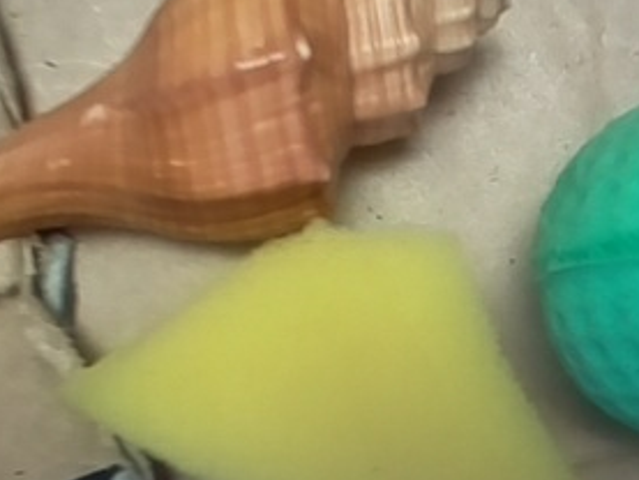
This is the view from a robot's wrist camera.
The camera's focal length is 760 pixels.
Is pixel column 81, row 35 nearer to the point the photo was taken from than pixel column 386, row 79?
No
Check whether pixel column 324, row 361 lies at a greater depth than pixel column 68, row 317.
No
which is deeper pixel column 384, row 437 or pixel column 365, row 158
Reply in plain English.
My answer is pixel column 365, row 158.
